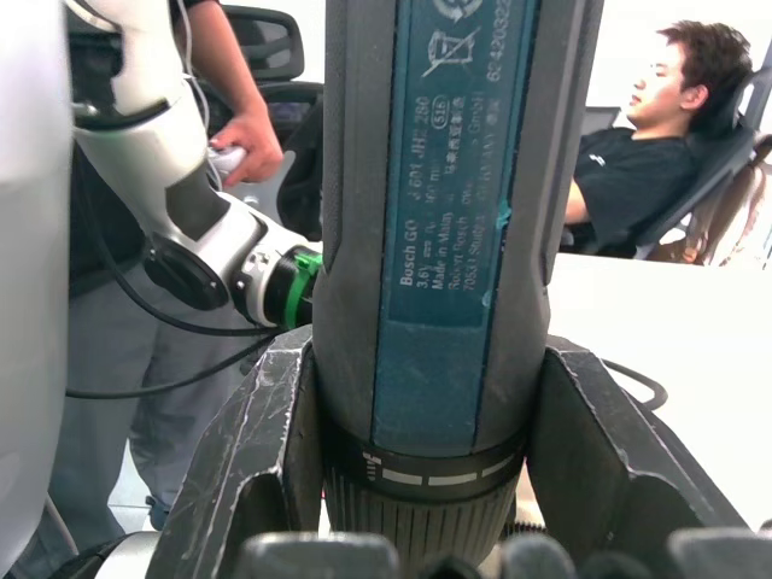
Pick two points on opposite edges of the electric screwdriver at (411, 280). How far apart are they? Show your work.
True span ≈ 3.3 cm
Opposite edges: (318, 276), (547, 286)
Span in the image = √((547 - 318)² + (286 - 276)²) = 229 px
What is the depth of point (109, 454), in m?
0.592
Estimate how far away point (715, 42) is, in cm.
104.1
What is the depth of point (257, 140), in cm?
68.0
